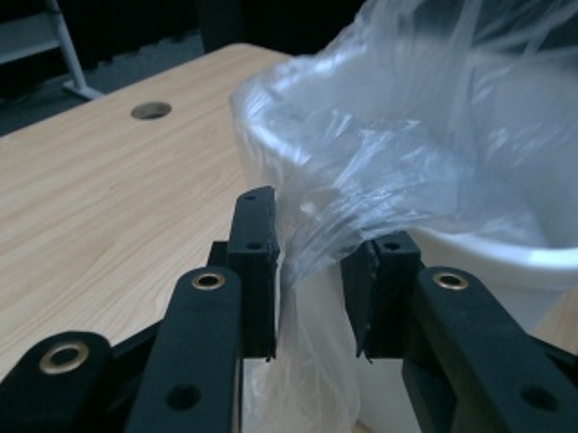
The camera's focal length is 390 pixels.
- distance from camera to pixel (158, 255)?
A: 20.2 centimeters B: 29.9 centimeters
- B
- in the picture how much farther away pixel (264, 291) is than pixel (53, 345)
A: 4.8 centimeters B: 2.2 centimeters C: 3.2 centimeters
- B
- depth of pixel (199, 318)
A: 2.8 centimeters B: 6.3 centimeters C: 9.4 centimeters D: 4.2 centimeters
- B
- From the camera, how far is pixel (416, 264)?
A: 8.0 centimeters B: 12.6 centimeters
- A
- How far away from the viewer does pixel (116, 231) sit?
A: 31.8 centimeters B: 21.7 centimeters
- A
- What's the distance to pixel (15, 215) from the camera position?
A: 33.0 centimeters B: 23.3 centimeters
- A
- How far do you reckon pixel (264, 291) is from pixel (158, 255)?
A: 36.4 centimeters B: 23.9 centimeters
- B
